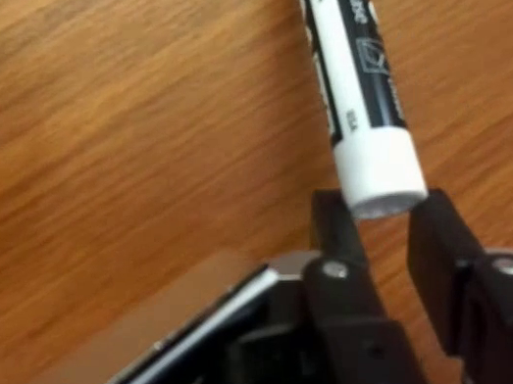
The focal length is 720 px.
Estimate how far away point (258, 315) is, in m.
0.115
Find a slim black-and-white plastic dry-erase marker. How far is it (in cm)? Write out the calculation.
Location: (347, 9)
Edges: (304, 19), (371, 2)
Span in the image = sqrt((371 - 304)**2 + (19 - 2)**2) = 69 px
Physical span ~ 1.7 cm
Distance = focal length * physical span / span in the image = 720 * 1.7 / 69 = 17.7 cm
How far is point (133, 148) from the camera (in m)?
0.210
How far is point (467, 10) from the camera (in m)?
0.224
